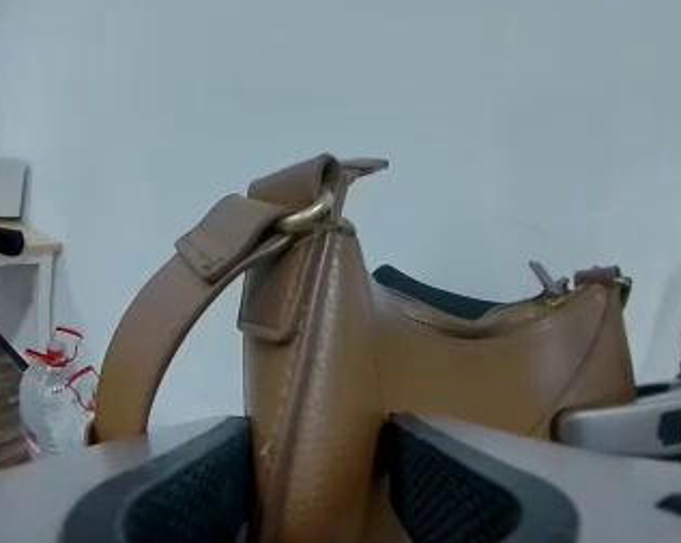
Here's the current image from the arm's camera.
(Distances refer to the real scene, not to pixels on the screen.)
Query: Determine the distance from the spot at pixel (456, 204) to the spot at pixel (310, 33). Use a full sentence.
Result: A string stretched from the spot at pixel (456, 204) to the spot at pixel (310, 33) would measure 0.531 m.
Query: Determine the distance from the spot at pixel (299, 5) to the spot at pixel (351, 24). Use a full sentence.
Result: A string stretched from the spot at pixel (299, 5) to the spot at pixel (351, 24) would measure 0.156 m.
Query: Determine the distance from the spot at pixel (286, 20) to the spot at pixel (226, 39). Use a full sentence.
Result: A string stretched from the spot at pixel (286, 20) to the spot at pixel (226, 39) would measure 0.177 m.
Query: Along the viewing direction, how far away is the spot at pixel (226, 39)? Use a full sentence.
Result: The spot at pixel (226, 39) has a depth from the camera of 0.707 m.
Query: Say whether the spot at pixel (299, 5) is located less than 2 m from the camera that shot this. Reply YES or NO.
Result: YES
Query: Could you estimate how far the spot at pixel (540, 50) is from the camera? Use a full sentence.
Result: From the viewpoint of this photo, the spot at pixel (540, 50) is 0.545 m away.
